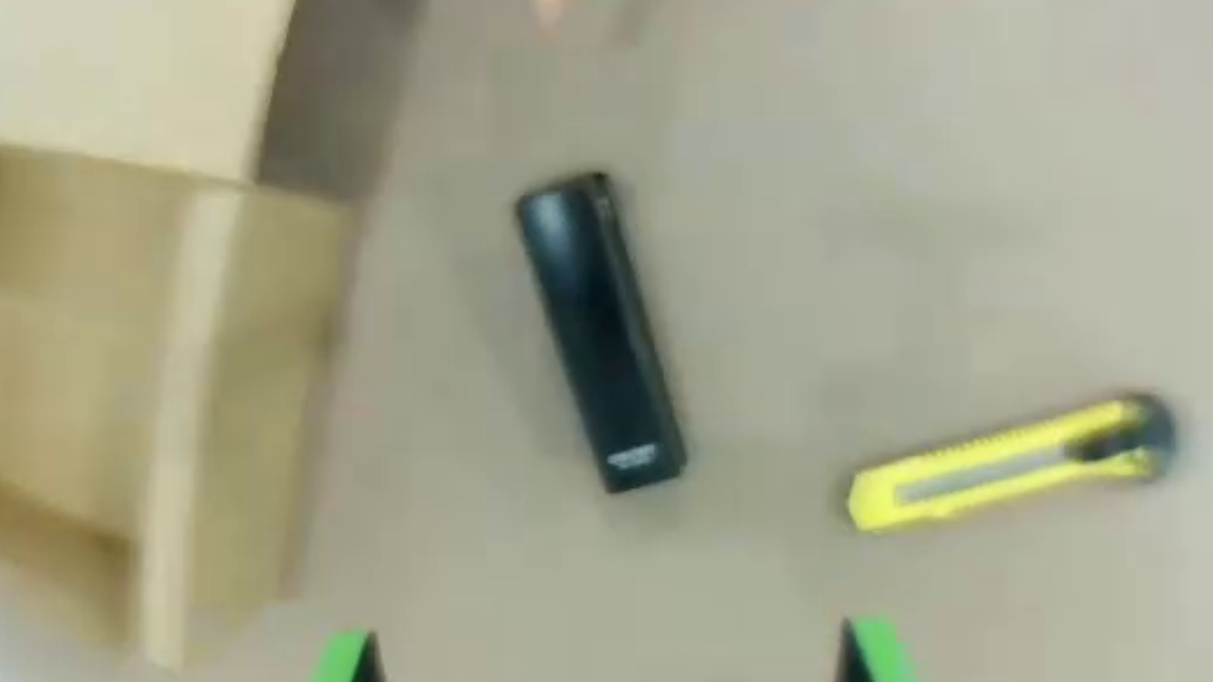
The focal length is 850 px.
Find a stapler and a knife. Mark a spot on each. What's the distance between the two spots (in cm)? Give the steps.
Stapler: pixel (604, 334), depth: about 28.3 cm
Knife: pixel (1013, 466), depth: about 31.0 cm
Difference across the image: about 17.1 cm
Depth difference = 31.0 - 28.3 = 2.7 cm
Straight-line distance = sqrt(difference across the image^2 + depth difference^2) = sqrt(17.1^2 + 2.7^2) = 17.3 cm
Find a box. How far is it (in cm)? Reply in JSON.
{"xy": [229, 406], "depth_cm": 28.1}
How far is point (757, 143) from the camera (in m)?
0.31
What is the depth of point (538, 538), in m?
0.34
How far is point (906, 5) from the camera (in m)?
0.29
